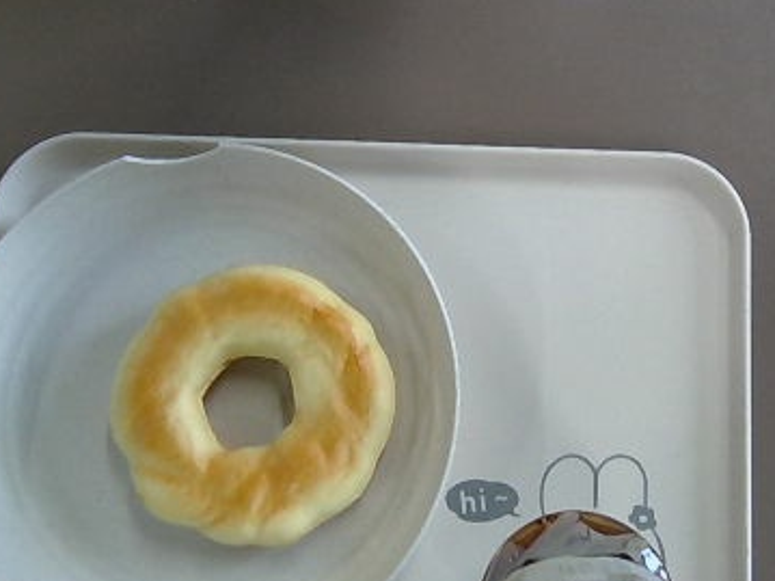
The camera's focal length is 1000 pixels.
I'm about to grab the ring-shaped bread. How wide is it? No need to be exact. About 4 inches
